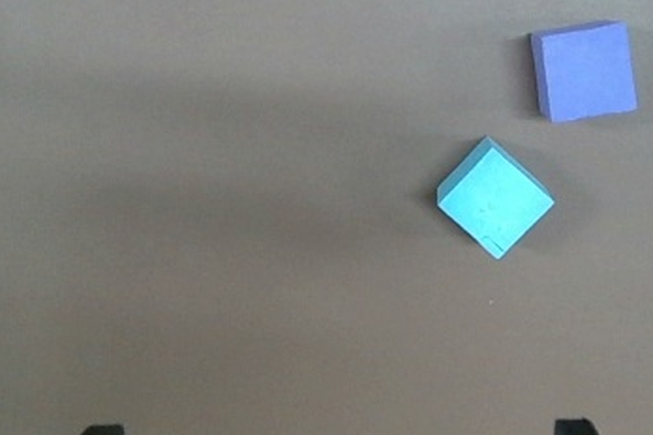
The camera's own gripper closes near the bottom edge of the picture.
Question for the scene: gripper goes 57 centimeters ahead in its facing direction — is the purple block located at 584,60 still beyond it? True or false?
False
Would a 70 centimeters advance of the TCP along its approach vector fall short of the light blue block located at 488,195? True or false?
False
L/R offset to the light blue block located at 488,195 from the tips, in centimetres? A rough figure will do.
Right 8 centimeters
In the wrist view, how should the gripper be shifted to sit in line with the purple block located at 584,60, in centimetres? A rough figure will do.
Right 15 centimeters / up 9 centimeters
